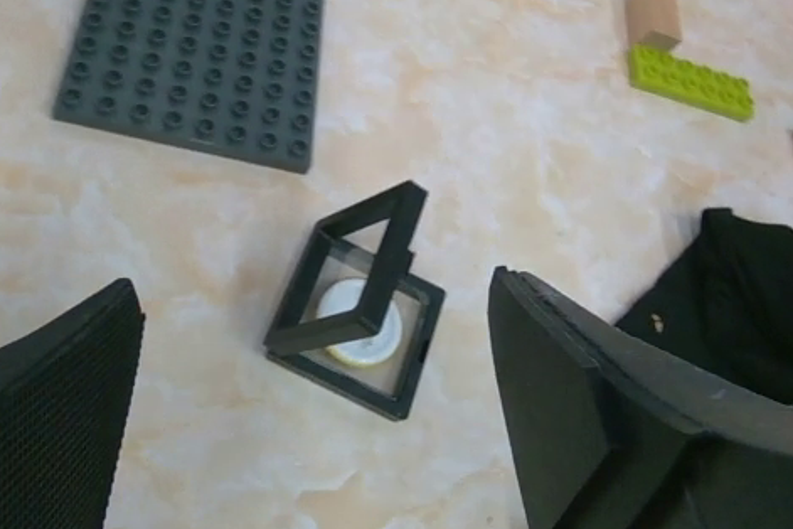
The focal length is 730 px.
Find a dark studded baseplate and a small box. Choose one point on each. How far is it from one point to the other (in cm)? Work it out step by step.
Dark studded baseplate: pixel (189, 74), depth ≈ 37.1 cm
Small box: pixel (650, 7), depth ≈ 50.6 cm
Difference across the image ≈ 30.5 cm
Depth difference = 50.6 - 37.1 = 13.5 cm
Total distance = √(difference across the image² + depth difference²) = √(30.5² + 13.5²) = 33.4 cm
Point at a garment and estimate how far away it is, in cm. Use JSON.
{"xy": [790, 315], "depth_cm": 38.5}
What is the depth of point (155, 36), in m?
0.377
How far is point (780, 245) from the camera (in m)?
0.396
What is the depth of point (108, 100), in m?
0.350
